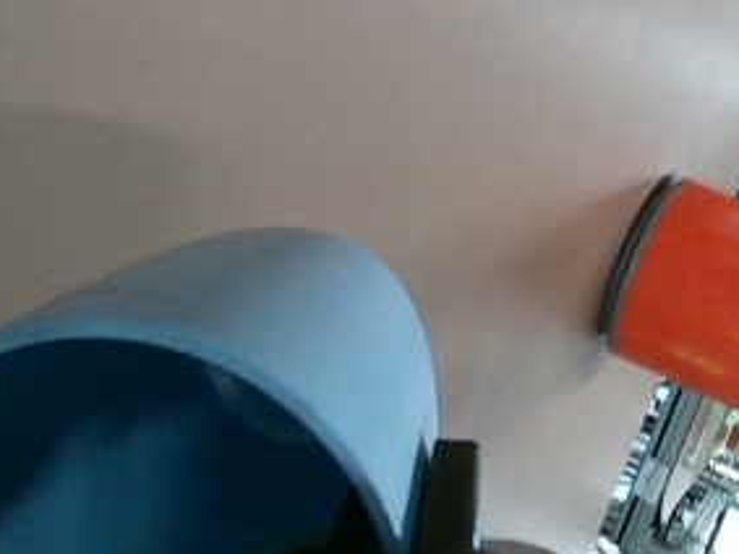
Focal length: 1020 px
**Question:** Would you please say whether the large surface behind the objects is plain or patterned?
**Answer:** The surface looks plain, with only soft shadows on it.

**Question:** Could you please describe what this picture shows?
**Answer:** A close-up, tilted view shows a rounded, hollow object in the foreground and a cylindrical object with a dark rim at the right, both against a plain surface, with a blurry cluttered background in the lower right corner.

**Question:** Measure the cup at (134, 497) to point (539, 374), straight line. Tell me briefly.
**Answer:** Roughly 65.0 centimeters in a straight line.

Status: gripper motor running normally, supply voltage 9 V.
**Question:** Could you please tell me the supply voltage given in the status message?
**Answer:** 9 V

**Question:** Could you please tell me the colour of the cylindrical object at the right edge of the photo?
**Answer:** It is bright orange-red.

